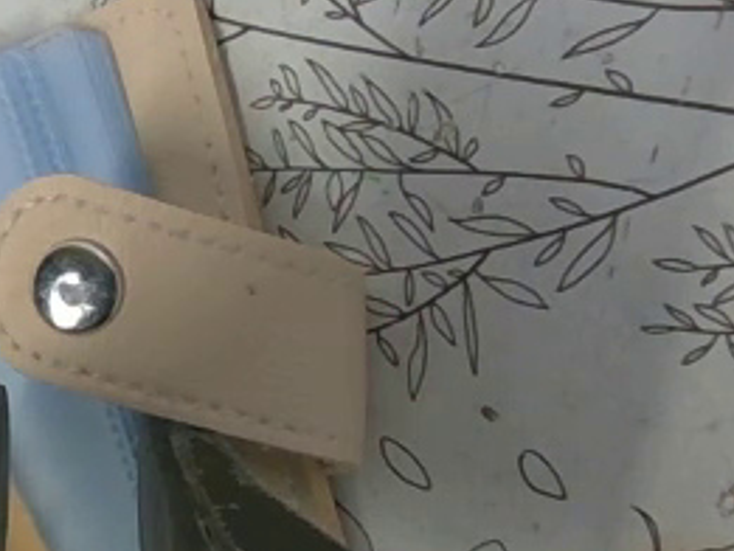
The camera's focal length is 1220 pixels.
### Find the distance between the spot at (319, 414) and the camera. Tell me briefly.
Roughly 0.134 m.

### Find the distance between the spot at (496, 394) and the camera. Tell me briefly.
Roughly 0.139 m.

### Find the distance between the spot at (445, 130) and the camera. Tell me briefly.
Roughly 0.138 m.

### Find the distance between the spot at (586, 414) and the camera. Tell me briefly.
Roughly 0.135 m.

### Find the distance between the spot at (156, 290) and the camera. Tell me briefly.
Roughly 0.125 m.

